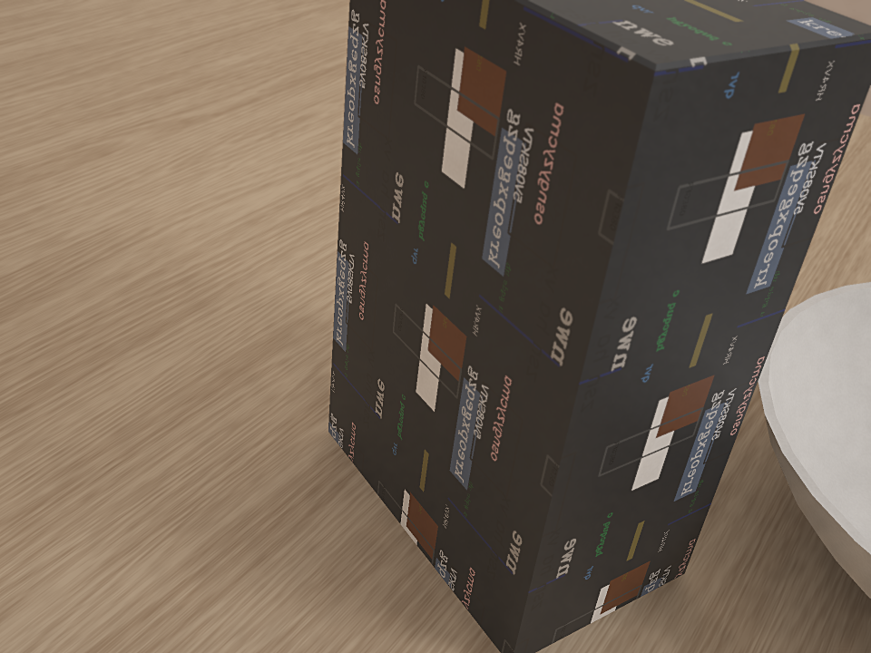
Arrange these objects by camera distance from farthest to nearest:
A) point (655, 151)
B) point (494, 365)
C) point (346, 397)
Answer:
point (346, 397) > point (494, 365) > point (655, 151)

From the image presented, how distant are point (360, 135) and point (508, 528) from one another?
0.102m

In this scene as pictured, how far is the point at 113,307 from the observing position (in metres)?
0.344

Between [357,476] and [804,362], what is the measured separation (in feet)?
0.482

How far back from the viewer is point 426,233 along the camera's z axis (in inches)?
8.61

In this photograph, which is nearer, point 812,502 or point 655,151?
point 655,151

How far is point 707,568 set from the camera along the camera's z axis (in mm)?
270

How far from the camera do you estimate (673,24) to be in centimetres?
16.8

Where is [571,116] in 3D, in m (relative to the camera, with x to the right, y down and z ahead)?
(0.024, -0.037, 0.167)

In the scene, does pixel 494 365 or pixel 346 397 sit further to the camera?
pixel 346 397

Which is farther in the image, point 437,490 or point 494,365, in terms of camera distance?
point 437,490

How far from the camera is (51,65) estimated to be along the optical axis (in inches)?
20.61

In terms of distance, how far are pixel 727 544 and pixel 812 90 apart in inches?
5.95

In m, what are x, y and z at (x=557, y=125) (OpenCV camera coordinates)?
(0.022, -0.036, 0.171)

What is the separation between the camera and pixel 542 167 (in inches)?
6.98

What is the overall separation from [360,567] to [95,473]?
8.4 cm

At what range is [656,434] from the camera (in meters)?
0.213

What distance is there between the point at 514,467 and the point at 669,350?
44 millimetres

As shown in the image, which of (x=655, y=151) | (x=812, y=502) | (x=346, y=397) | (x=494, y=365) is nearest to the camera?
(x=655, y=151)

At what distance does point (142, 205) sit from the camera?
40.7cm

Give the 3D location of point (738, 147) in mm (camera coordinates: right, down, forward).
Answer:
(55, -33, 171)

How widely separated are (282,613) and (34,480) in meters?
0.086

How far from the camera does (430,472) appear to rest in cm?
24.7
